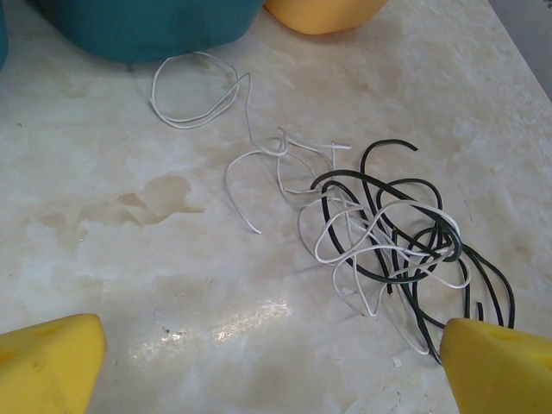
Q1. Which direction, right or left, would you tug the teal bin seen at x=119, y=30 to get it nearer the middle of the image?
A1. Right.

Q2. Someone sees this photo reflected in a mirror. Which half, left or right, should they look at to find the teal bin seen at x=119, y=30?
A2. Right.

